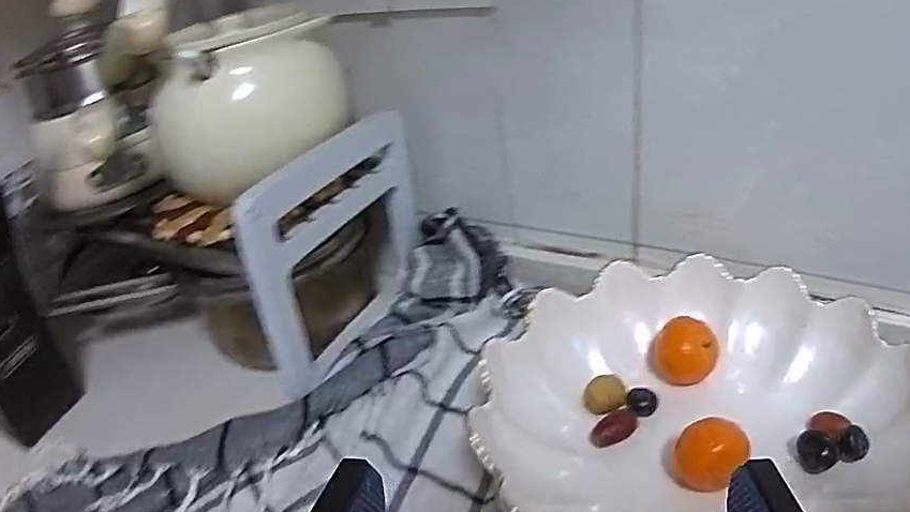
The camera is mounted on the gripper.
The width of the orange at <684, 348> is 46mm.
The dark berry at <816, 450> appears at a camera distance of 366mm.
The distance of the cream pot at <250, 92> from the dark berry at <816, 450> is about 427mm.
